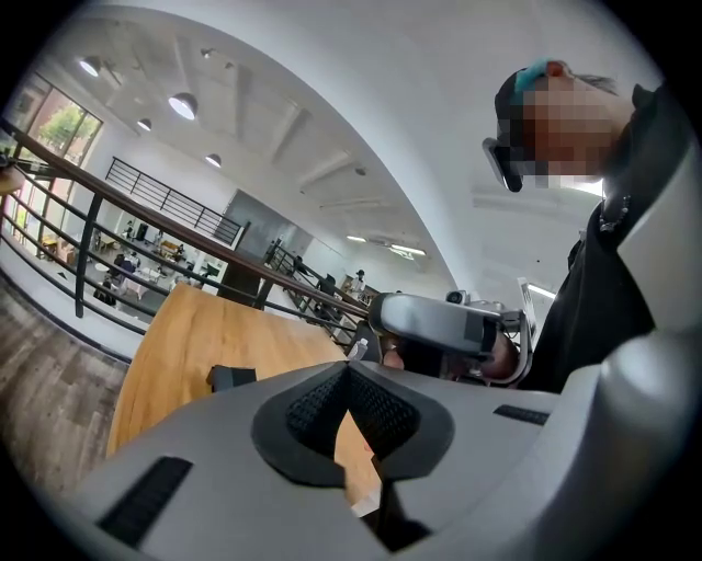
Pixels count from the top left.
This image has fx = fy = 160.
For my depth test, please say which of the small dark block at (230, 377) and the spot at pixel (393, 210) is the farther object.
I'd go with the spot at pixel (393, 210).

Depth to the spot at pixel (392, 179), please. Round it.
Close to 130 cm.

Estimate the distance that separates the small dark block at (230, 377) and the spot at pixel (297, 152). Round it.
Roughly 535 cm in a straight line.

